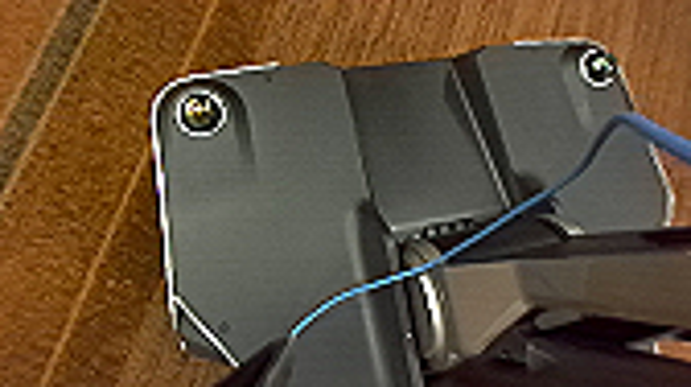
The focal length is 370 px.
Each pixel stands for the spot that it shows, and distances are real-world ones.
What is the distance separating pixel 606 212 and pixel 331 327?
1.296 feet

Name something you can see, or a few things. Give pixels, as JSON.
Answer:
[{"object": "blue cable", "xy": [466, 244]}]

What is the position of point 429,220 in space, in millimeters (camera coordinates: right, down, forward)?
(106, 33, 468)

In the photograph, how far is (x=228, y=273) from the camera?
390 millimetres

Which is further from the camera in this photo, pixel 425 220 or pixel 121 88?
pixel 121 88

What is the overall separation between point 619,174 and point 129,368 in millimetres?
805

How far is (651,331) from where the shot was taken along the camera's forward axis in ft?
0.69

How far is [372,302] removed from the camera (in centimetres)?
38.4

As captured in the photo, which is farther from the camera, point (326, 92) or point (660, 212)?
point (660, 212)

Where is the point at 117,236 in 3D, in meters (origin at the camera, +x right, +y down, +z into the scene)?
(-0.387, 0.073, 0.632)

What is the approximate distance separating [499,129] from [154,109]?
42.1cm

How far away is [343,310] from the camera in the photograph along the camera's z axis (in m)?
0.39

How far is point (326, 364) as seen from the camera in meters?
0.38

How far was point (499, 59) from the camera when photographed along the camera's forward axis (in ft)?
1.68

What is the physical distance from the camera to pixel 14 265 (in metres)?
0.59

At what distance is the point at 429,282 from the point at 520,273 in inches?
3.85

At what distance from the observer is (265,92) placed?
0.44 metres

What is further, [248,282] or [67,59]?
[67,59]
